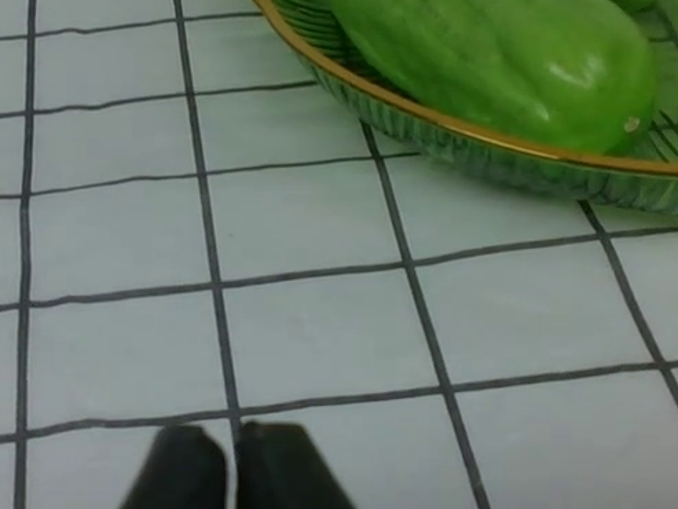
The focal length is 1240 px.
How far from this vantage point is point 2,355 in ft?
0.949

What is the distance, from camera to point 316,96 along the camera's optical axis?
1.183 feet

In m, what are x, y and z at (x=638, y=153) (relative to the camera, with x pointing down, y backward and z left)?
(-0.027, -0.337, -0.078)

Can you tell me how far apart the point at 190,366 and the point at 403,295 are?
2.17 inches

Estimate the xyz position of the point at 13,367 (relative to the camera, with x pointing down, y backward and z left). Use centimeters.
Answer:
(2.7, -28.7, 7.6)

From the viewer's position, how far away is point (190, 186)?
0.332m

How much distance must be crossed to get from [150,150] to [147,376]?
0.269 feet

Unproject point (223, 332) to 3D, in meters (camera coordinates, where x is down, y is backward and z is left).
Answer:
(0.019, -0.295, 0.027)

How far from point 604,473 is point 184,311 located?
0.335ft

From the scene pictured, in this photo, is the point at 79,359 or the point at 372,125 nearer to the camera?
the point at 79,359

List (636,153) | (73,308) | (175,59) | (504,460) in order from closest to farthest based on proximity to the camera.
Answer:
(504,460) < (73,308) < (636,153) < (175,59)

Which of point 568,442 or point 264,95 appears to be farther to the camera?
point 264,95

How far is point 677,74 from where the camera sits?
36.4 centimetres

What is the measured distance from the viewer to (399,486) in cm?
26.5

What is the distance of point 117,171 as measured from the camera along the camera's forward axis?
33.6cm

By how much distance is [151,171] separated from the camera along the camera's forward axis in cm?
33.6

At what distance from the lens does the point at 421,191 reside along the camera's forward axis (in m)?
0.331

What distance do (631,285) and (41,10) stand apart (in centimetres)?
20.6

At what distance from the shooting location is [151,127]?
0.350 m

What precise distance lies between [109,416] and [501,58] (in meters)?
0.125

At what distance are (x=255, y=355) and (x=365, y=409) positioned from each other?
2.9 cm

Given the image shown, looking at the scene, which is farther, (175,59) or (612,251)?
(175,59)

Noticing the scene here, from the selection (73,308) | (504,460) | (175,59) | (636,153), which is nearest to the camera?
(504,460)
